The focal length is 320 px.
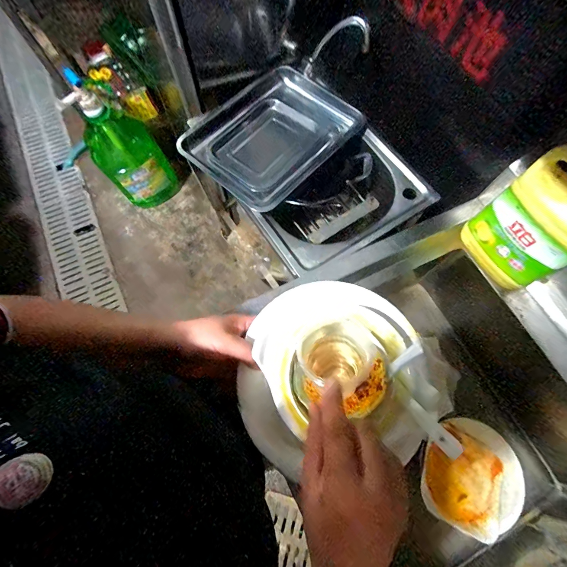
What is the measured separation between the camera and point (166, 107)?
1.521 m

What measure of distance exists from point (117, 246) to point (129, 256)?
0.303ft

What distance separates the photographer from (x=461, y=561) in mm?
597

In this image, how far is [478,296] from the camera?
73.4cm

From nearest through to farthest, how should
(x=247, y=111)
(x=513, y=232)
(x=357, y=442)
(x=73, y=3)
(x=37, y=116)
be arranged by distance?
1. (x=357, y=442)
2. (x=513, y=232)
3. (x=247, y=111)
4. (x=73, y=3)
5. (x=37, y=116)

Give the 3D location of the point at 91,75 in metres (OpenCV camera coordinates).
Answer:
(-0.758, -0.821, 1.262)

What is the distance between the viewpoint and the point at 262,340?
1.080 feet

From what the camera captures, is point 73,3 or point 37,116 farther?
point 37,116

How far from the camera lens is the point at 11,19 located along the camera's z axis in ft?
3.988

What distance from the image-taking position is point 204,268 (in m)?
1.543

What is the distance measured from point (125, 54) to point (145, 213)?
66.8 cm

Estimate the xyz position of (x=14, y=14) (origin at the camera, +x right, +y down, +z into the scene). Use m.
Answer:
(-1.014, -1.017, 1.204)

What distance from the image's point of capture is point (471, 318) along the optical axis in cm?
74.8

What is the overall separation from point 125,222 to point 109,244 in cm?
13.8

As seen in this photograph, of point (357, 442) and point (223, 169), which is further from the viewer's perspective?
point (223, 169)

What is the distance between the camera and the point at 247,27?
837 millimetres

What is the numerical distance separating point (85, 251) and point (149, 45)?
0.983 m

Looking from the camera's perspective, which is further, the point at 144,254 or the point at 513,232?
the point at 144,254

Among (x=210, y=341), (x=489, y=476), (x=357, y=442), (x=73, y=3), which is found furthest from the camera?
(x=73, y=3)

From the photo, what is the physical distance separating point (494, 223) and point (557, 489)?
557 millimetres

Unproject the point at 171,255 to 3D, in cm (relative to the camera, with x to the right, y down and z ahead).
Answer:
(-55.1, -14.0, 157.2)

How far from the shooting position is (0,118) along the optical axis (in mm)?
1642

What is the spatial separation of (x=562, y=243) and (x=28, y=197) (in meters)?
2.123
